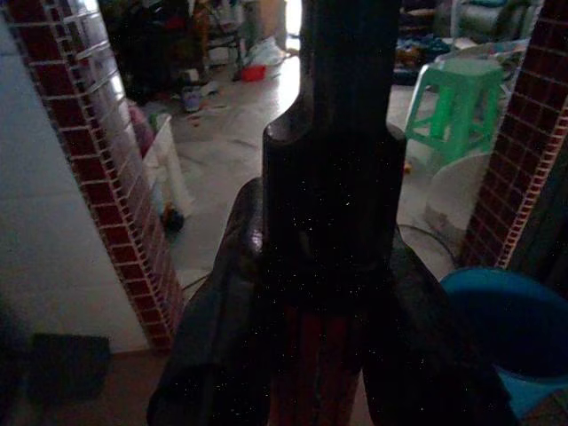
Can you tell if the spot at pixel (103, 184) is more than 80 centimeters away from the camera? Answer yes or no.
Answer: No.
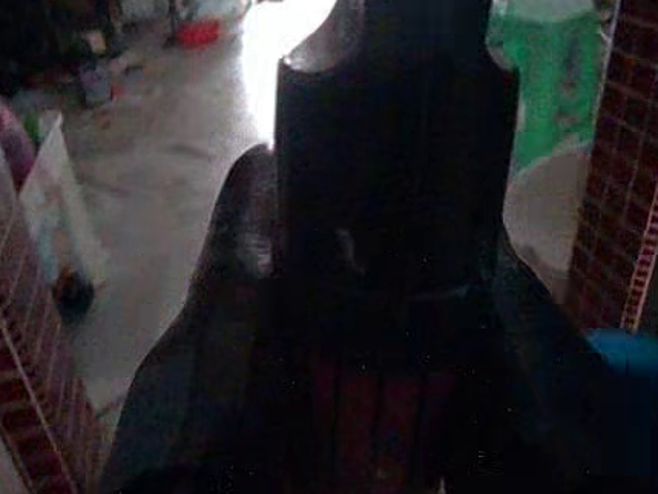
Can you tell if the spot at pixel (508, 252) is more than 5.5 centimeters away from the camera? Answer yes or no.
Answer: Yes.
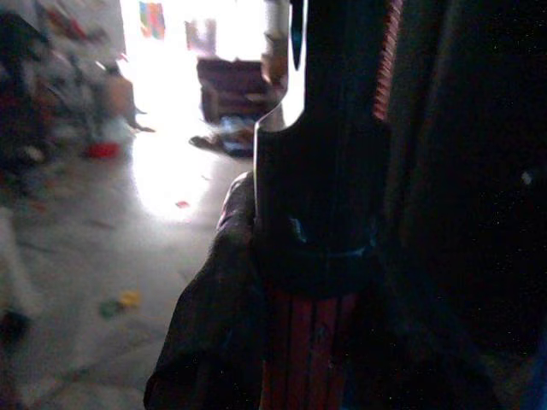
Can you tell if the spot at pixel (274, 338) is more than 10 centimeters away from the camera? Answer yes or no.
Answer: No.
